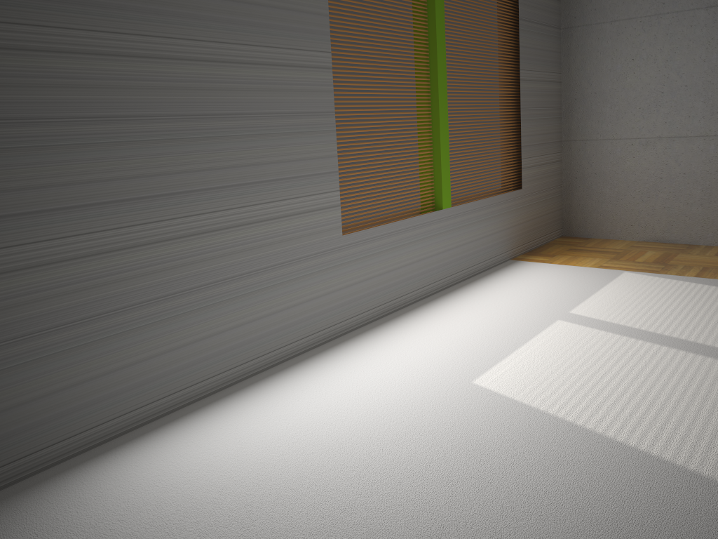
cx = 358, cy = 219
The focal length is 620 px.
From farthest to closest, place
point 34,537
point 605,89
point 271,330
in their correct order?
point 605,89, point 271,330, point 34,537

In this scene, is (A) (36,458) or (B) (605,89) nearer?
(A) (36,458)

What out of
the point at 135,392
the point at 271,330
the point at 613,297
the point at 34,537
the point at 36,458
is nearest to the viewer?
the point at 34,537

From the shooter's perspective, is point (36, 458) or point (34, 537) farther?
point (36, 458)

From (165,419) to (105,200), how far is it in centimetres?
111

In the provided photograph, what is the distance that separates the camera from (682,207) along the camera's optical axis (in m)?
6.31

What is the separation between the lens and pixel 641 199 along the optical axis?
6539 mm

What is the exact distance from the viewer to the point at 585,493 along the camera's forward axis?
2.24 metres

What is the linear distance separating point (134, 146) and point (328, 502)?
1.76 m

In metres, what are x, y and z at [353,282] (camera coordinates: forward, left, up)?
(4.17, 0.04, -0.42)

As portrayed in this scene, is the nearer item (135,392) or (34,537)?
(34,537)

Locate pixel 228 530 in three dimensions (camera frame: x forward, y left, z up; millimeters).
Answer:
(2143, 452, -1074)

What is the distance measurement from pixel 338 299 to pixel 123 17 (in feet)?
6.96

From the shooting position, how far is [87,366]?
8.98 feet

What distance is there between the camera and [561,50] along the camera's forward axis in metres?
6.83

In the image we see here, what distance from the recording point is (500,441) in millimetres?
2640

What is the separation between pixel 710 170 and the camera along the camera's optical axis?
20.0 feet

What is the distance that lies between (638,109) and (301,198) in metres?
4.33

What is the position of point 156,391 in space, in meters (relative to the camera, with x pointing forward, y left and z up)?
(3.02, 0.99, -0.83)

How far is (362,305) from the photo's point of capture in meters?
4.26

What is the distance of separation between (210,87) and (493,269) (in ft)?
11.2

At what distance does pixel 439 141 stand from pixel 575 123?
2.62 metres

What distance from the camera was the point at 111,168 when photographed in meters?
2.78
